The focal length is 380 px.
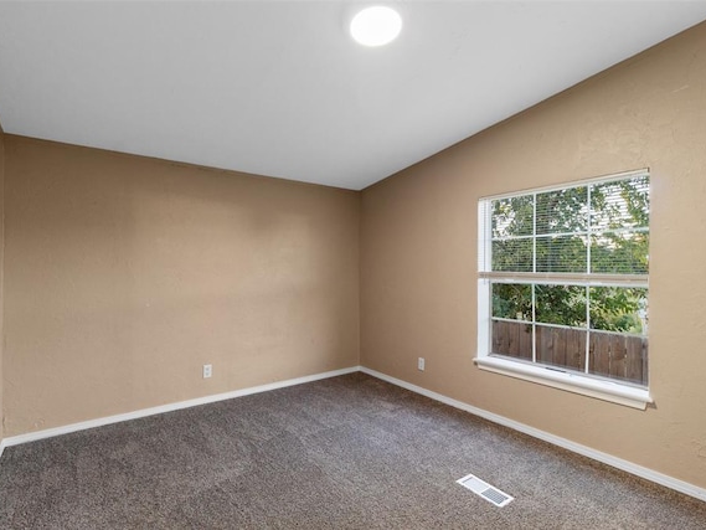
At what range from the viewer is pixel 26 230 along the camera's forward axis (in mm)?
2754

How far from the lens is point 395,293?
4.02 meters

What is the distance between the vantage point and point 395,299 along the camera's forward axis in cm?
402

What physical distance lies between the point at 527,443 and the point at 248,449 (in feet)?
6.35

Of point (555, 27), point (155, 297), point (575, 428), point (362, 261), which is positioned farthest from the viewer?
point (362, 261)

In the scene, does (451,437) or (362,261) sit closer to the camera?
(451,437)

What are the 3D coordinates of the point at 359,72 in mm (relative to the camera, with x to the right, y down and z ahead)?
(38, -1128, 2248)

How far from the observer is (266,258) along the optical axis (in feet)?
12.6

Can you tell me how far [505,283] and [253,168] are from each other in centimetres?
247

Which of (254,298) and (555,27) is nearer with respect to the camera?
(555,27)

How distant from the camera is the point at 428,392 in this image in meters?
3.63

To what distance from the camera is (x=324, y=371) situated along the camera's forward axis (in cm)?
424

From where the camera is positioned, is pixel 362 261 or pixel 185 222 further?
pixel 362 261

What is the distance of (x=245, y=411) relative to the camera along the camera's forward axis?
10.7ft

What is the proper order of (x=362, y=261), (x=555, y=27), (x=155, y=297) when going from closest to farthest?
(x=555, y=27) → (x=155, y=297) → (x=362, y=261)

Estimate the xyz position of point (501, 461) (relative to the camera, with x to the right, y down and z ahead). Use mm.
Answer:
(955, 1255, 2430)

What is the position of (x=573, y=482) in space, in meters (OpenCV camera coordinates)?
(1.28, 1.26, 2.19)

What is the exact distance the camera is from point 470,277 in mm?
3241

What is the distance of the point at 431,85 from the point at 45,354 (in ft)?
10.7

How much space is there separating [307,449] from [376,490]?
65 cm

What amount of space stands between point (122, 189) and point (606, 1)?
3.39m

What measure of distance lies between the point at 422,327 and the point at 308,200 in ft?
5.85

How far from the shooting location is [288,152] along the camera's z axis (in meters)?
3.29
